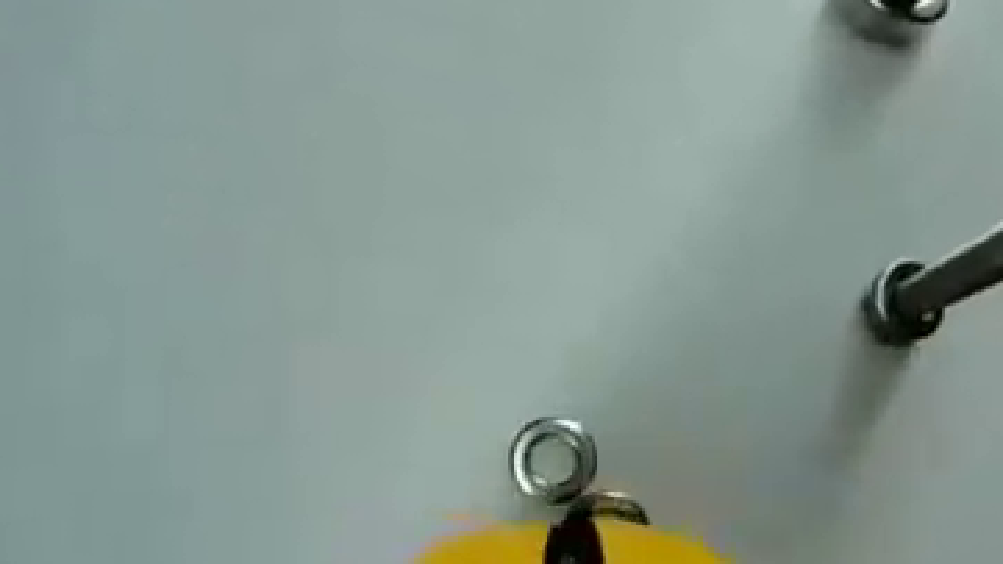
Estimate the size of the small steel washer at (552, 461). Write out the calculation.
True span ~ 2.0 cm
Endpoints: (509, 461), (595, 461)
Apparent span = 595 - 509 = 86 px
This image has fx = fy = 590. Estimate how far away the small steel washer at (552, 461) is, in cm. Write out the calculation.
Distance from the camera = focal length * true span / apparent span = 590 * 2.0 / 86 = 13.7 cm
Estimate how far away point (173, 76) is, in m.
0.168
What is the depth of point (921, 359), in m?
0.129
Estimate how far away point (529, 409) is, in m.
0.132
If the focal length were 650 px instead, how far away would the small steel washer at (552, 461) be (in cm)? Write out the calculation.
Distance from the camera = focal length * true span / apparent span = 650 * 2.0 / 86 = 15.1 cm
